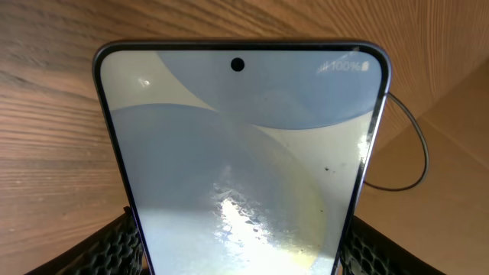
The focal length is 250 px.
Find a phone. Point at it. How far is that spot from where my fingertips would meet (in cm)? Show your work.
Where the fingertips would meet: pixel (242, 225), depth ≈ 9.5 cm
Phone: pixel (243, 118), depth ≈ 6.7 cm
Ahead = object depth - fingertip depth = 6.7 - 9.5 = -2.8 cm
Right of the fingertips ≈ 0.0 cm
Down from the fingertips ≈ -3.9 cm
Total distance = √(ahead² + right² + down²) = √((-2.8)² + 0.0² + (-3.9)²) = 4.8 cm
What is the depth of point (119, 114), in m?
0.07
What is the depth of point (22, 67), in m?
0.13
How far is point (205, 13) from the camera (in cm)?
15.7
